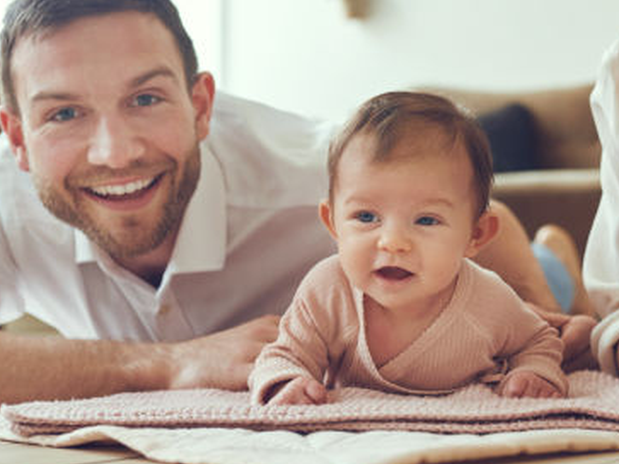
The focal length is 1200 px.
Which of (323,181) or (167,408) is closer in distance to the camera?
(167,408)

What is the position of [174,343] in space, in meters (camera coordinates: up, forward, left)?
(-0.15, 1.61, 0.18)

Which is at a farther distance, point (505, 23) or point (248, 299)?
point (505, 23)

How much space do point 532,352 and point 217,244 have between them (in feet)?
1.67

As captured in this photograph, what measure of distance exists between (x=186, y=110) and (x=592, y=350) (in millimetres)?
659

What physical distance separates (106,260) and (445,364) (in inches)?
21.9

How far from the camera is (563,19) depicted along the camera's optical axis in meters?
4.67

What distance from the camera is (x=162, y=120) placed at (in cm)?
165

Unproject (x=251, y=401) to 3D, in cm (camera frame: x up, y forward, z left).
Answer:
(-19, 138, 7)

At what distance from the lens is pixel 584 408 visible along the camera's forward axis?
1196 mm

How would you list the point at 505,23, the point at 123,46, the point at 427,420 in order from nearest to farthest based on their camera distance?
1. the point at 427,420
2. the point at 123,46
3. the point at 505,23

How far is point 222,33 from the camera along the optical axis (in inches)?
221

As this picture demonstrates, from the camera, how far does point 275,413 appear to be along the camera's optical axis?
4.03 ft

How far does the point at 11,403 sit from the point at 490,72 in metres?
3.62

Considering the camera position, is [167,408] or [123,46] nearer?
[167,408]

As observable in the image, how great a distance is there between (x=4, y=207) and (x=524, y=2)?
3372mm

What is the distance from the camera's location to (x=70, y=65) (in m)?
1.59

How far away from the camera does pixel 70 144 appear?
1622 millimetres

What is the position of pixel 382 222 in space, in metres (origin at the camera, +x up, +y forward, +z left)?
(0.01, 1.38, -0.08)

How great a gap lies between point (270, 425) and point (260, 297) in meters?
0.64

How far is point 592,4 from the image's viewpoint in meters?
4.59

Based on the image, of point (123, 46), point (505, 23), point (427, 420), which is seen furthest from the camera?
point (505, 23)

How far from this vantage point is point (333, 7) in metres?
5.29
